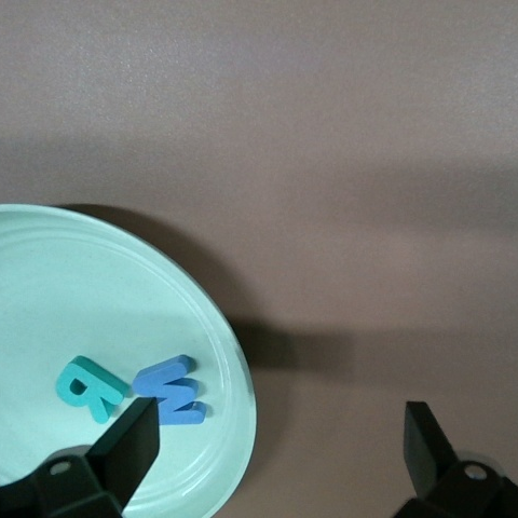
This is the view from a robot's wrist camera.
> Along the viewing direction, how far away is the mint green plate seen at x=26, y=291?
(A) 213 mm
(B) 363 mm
(A)
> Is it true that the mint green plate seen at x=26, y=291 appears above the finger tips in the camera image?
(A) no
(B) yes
(B)
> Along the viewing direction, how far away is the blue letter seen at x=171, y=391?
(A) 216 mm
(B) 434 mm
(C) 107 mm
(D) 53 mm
(A)
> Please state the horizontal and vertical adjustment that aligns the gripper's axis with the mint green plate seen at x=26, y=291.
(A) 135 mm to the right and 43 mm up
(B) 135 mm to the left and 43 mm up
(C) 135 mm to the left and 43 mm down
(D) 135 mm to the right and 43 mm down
(B)
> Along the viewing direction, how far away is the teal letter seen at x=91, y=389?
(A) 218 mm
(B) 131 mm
(A)
